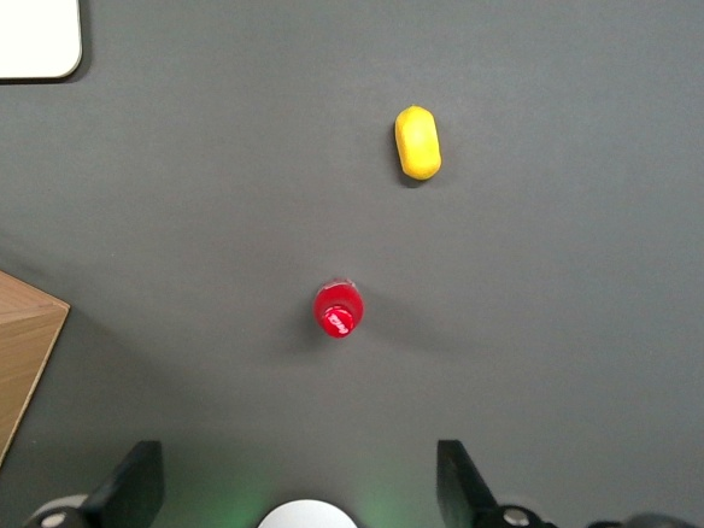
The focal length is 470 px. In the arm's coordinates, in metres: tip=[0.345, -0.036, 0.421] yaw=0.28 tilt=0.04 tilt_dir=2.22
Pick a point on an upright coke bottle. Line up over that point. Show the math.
Upright coke bottle: at (338, 309)
Going straight down, the gripper lands at: (319, 323)
Gap right in the picture ≈ 0.017 m
Gap up in the picture ≈ 0.013 m
Picture right, in the arm's axes = (cos(yaw), sin(yaw)) = (cos(0.28), sin(0.28)) = (0.961, 0.276)
Picture up, in the arm's axes = (-sin(yaw), cos(yaw)) = (-0.276, 0.961)
Move = gap right × picture right + gap up × picture up = 0.017 × (0.961, 0.276) + 0.013 × (-0.276, 0.961) = (0.013, 0.017) m
Goal = tip + move = (0.345, -0.036) + (0.013, 0.017) = (0.358, -0.019) m
Distance to move = √(0.013² + 0.017²) = 0.021 m
Lined up before moving (within 0.02 m)? 0.021 ≥ 0.02, so no
